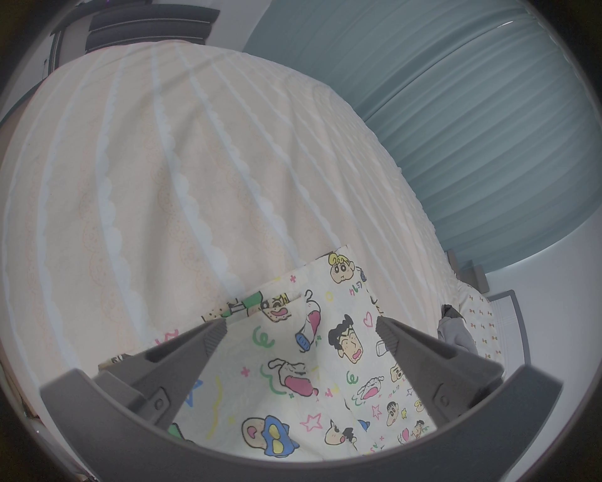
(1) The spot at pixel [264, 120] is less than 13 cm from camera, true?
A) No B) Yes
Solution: A
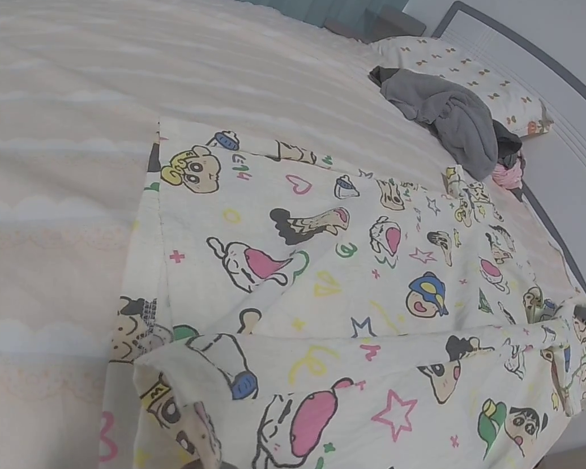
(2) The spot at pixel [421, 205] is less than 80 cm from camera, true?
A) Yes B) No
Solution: A
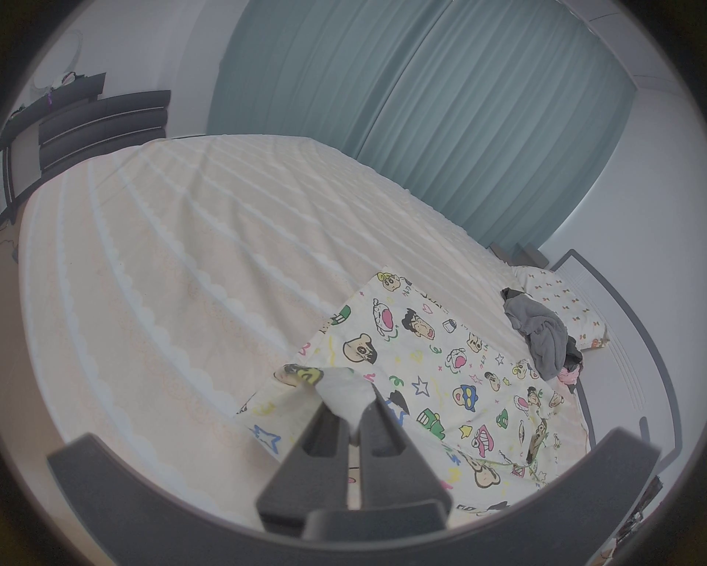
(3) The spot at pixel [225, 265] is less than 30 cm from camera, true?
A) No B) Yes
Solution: B
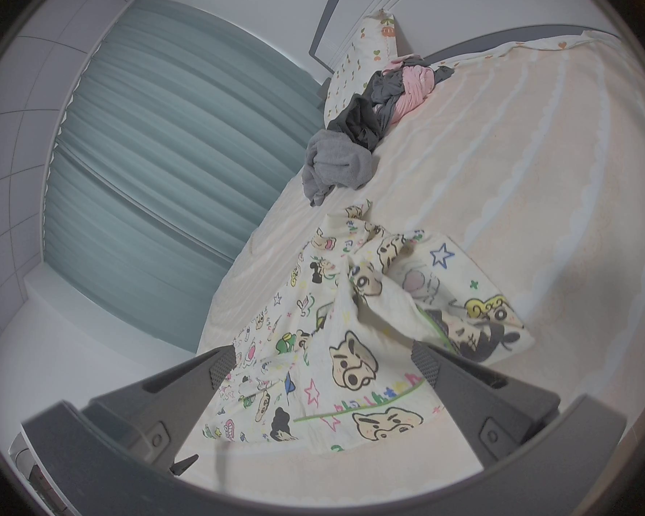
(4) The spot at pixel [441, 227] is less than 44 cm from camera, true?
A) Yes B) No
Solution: A
